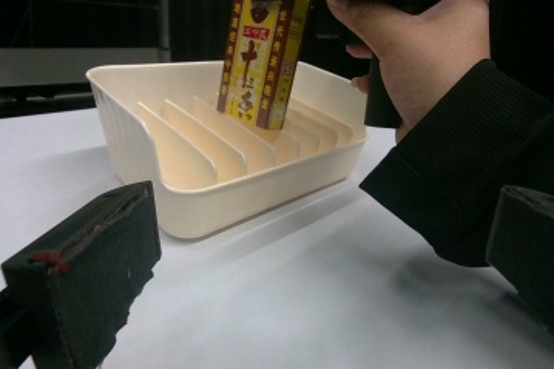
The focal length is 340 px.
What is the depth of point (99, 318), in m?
0.06
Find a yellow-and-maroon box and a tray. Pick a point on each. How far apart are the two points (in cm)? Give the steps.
Yellow-and-maroon box: at (267, 20), depth ≈ 25.5 cm
Tray: at (227, 169), depth ≈ 25.0 cm
Offset in the image plane ≈ 11.8 cm
Depth offset = 25.5 − 25.0 = 0.5 cm
Total distance = √(offset in the image plane² + depth offset²) = √(11.8² + 0.5²) = 11.8 cm
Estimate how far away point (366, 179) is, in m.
0.20
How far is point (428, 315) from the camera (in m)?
0.22
